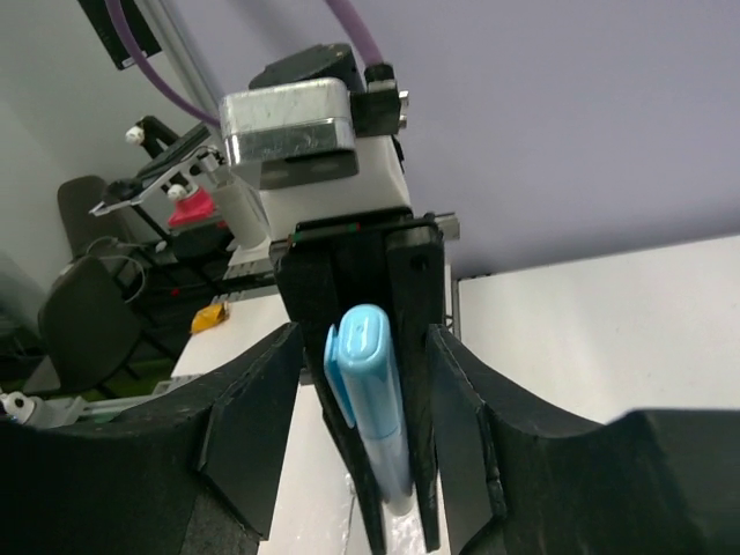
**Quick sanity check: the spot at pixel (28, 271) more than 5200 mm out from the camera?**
no

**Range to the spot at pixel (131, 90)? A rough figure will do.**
approx. 2175 mm

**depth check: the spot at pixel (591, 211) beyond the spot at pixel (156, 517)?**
yes

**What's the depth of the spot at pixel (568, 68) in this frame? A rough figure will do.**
approx. 674 mm

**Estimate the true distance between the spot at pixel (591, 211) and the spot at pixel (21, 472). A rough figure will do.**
approx. 899 mm

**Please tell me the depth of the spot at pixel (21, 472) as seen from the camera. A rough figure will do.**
approx. 39 mm

